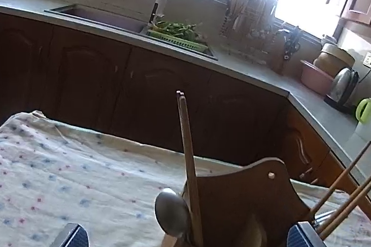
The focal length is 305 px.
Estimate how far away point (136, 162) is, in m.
0.52
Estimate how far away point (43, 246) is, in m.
0.31
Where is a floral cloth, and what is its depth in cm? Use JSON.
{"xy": [27, 177], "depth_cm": 39.1}
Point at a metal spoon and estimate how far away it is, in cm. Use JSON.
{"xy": [172, 211], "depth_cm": 20.6}
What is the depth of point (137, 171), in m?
0.50
